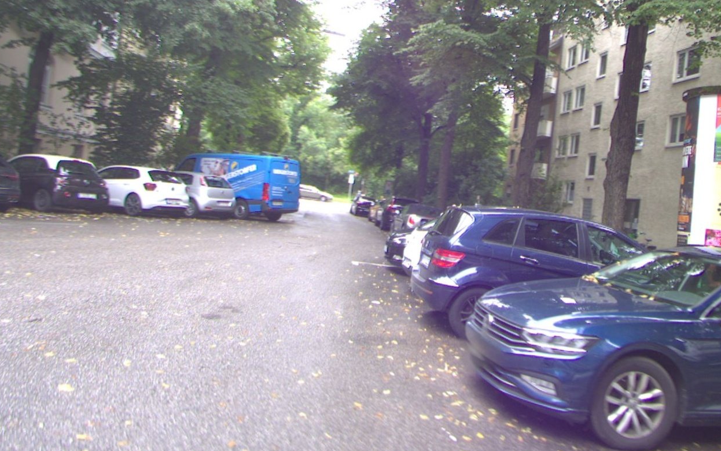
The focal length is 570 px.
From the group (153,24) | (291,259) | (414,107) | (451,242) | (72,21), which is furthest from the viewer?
(414,107)

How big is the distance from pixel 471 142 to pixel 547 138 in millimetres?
6527

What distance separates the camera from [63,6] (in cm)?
1557

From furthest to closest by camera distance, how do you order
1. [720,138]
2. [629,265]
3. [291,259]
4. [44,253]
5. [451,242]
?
[291,259] → [720,138] → [44,253] → [451,242] → [629,265]

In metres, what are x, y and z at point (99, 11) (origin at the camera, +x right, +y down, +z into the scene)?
(-7.43, -5.96, 17.18)

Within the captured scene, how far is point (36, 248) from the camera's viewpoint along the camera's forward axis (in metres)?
9.26

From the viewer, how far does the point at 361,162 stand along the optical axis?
47.0m

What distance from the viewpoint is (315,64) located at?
4040 cm

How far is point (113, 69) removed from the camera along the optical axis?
21.5 m

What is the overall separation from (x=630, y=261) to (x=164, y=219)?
14363mm

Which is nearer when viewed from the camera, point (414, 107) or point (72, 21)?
point (72, 21)

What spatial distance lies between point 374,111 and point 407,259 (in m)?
25.9

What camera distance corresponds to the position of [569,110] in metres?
34.4

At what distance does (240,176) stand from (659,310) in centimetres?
1840

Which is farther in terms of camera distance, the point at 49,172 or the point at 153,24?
the point at 153,24

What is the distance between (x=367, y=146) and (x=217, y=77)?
22.4 m

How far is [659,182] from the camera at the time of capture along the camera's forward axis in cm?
2420

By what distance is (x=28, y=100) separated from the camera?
18161mm

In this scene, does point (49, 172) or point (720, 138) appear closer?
point (720, 138)

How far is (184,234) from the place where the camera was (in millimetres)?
13597

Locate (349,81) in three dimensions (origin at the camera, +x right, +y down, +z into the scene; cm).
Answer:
(-61, -841, 3459)

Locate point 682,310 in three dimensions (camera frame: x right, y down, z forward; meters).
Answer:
(2.32, 0.59, 3.91)

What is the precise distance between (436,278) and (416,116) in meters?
29.1
